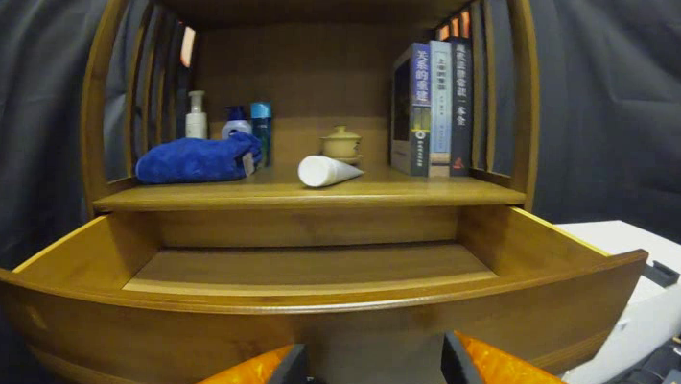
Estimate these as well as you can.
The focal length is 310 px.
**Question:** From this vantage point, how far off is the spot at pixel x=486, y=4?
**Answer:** around 389 mm

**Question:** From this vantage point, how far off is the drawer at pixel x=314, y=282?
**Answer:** around 360 mm

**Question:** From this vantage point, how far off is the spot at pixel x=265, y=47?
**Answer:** around 620 mm

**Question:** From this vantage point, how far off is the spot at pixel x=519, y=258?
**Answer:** around 298 mm

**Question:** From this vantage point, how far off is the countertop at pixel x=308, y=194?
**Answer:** around 337 mm

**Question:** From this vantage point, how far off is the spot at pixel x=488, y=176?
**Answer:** around 418 mm

